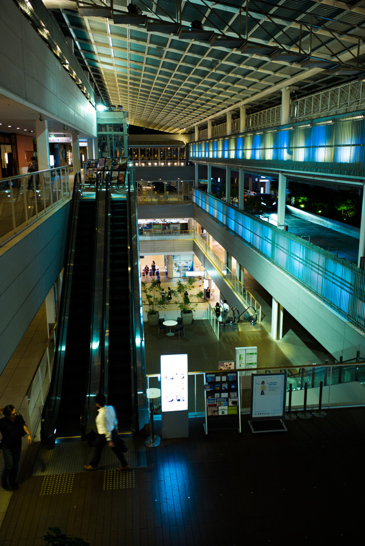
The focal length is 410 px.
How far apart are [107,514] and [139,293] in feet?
17.8

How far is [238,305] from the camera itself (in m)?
17.9

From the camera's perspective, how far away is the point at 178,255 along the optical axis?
33.7 metres

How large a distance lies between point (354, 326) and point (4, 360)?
6247mm

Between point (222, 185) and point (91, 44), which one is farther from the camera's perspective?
point (222, 185)

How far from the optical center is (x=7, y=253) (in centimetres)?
611

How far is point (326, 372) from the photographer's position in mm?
7387

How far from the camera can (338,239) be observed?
16340 mm

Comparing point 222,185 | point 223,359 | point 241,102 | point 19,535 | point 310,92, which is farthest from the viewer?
point 222,185

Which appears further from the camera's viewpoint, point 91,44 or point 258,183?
point 258,183

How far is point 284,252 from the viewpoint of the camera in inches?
462

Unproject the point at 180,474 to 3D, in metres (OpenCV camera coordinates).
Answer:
(-0.03, 2.99, 6.04)

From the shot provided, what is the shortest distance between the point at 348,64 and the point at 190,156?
2975 cm

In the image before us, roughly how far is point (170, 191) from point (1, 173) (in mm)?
25372

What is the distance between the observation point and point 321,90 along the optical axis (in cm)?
1654

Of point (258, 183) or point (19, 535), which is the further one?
point (258, 183)

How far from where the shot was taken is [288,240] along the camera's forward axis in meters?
11.3

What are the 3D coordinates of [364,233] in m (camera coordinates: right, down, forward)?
(3.80, -0.83, 8.46)

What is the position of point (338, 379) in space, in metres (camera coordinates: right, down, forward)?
(2.84, 1.94, 7.39)

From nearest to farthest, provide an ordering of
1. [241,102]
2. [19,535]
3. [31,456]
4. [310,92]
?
1. [19,535]
2. [31,456]
3. [310,92]
4. [241,102]

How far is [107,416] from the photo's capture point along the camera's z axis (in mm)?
6172

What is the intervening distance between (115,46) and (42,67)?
32.5ft

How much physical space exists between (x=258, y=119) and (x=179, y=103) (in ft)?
28.8
